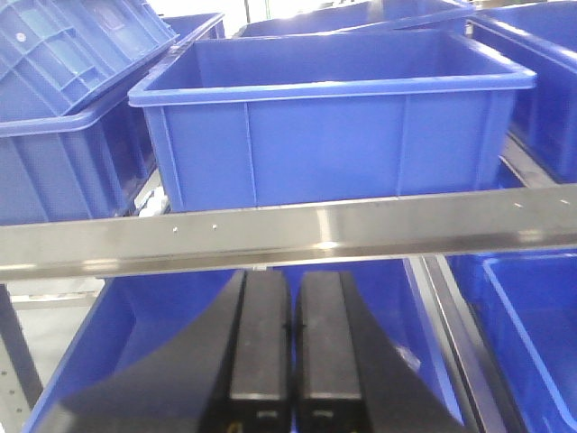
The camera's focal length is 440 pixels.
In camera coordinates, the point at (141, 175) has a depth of 0.705 meters.
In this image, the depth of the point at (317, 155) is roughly 0.568 meters.
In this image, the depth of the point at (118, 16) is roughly 0.706 meters.
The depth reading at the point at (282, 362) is 0.086 meters.
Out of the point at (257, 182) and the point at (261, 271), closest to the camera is the point at (261, 271).
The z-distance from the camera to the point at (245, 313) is 0.101 meters.
